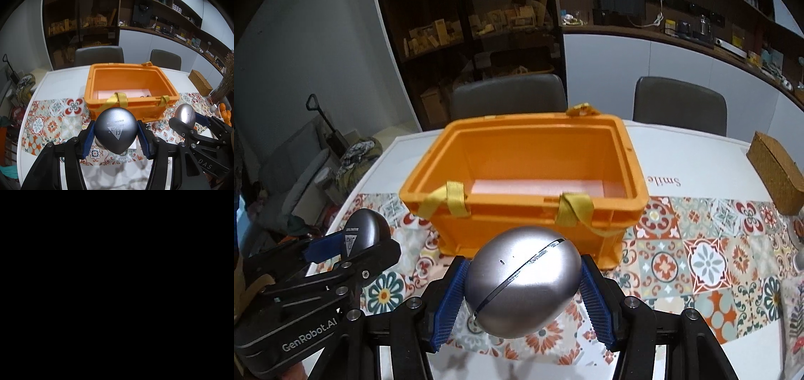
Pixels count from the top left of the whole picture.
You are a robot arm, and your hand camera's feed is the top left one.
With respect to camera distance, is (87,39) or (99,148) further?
(87,39)

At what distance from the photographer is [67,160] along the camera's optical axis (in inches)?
1.81

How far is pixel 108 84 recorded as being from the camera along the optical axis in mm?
395

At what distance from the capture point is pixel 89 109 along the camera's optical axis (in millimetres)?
230

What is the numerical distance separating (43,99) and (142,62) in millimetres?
1098

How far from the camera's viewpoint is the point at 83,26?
67.9 centimetres

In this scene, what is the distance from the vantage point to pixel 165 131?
1.039ft

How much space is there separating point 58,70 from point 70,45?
2.061 ft

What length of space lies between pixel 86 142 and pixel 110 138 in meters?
0.027

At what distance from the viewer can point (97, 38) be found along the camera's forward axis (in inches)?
42.16

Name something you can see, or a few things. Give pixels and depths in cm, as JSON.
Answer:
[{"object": "patterned runner", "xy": [48, 124], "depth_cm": 29.6}, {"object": "dark grey teardrop case", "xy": [116, 131], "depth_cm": 9.2}, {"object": "table", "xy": [58, 81], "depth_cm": 47.1}, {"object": "orange crate", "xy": [131, 90], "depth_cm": 43.0}, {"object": "silver egg-shaped case", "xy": [185, 115], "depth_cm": 11.3}]

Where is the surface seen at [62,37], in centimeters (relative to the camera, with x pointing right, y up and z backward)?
(-79.3, 91.3, -92.2)

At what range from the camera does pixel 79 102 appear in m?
0.385

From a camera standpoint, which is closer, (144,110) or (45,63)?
(144,110)

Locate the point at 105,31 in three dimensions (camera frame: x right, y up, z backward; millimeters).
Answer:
(-171, 1088, -1117)

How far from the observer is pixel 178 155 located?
0.050 metres

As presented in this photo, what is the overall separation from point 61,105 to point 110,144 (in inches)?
14.70

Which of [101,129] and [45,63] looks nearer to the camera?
[101,129]
